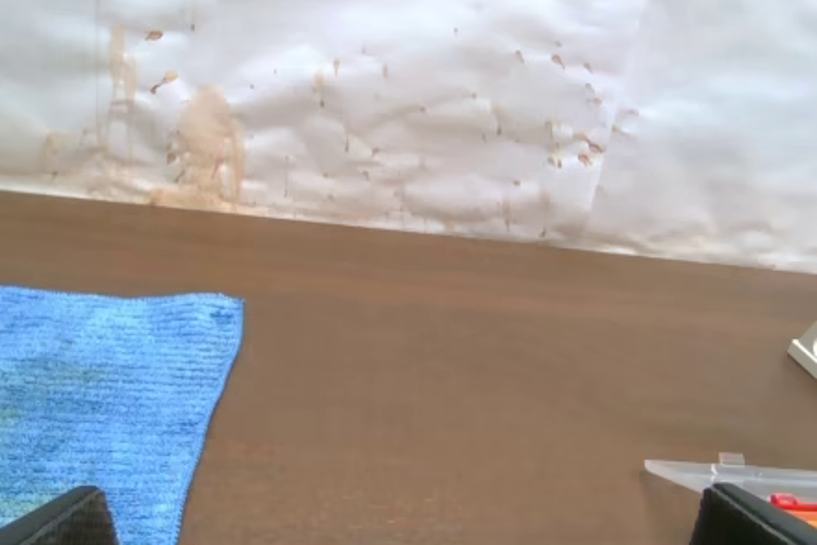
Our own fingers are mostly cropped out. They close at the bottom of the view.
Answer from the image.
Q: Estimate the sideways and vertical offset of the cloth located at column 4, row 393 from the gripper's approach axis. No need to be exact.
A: 23 cm to the left and 13 cm down
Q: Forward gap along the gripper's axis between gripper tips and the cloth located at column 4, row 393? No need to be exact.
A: 19 cm
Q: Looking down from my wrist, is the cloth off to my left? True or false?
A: true
